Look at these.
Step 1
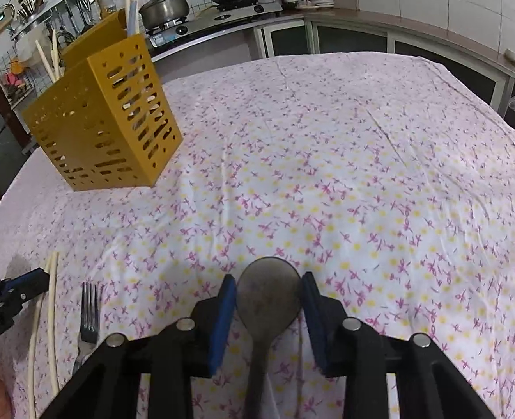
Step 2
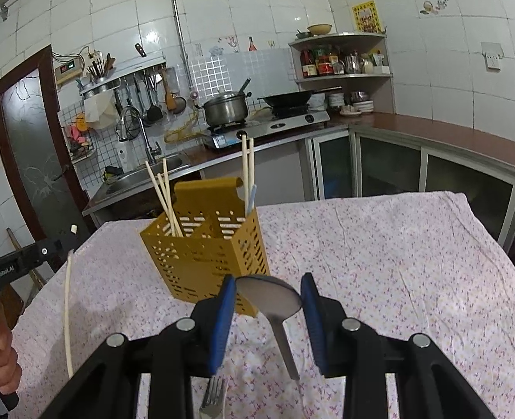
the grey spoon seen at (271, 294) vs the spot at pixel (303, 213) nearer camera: The grey spoon seen at (271, 294).
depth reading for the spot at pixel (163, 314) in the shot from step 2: 33.1 cm.
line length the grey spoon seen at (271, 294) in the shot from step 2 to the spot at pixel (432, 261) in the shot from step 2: 32.6 cm.
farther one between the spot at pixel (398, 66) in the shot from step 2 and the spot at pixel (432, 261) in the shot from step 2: The spot at pixel (398, 66) in the shot from step 2.
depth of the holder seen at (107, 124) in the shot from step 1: 15.9 cm.
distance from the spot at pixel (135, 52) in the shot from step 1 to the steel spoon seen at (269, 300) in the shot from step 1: 22.0 cm.
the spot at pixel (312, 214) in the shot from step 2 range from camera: 50.4 cm.
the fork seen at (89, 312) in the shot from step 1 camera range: 13.5 cm.
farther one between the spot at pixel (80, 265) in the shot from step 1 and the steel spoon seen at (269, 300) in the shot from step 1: The spot at pixel (80, 265) in the shot from step 1.
